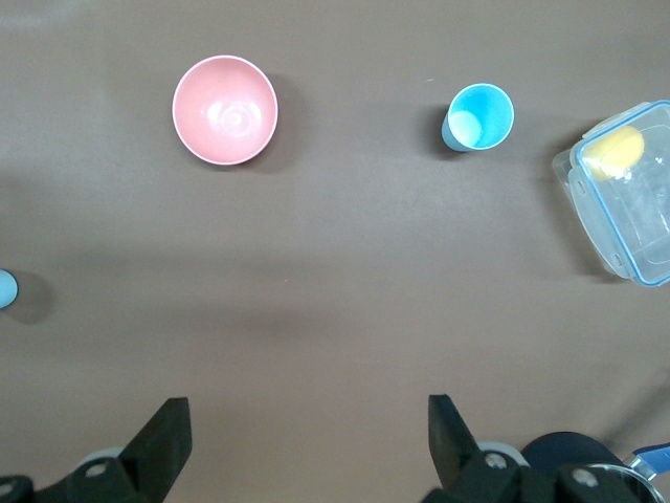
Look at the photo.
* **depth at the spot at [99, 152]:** 56 cm
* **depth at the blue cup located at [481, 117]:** 53 cm
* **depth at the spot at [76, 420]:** 60 cm
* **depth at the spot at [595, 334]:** 56 cm
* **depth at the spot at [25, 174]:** 57 cm
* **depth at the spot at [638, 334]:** 56 cm
